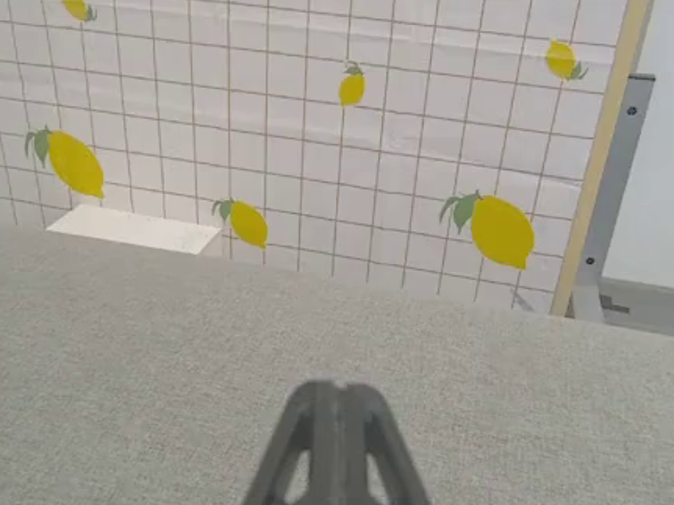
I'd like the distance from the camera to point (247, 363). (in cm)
39.8 cm
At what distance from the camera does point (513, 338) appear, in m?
0.452 m
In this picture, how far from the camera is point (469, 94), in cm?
91.7 cm
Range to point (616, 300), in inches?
46.5 in
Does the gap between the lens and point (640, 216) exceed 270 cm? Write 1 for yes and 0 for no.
0
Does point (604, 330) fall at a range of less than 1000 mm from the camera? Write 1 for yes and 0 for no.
1
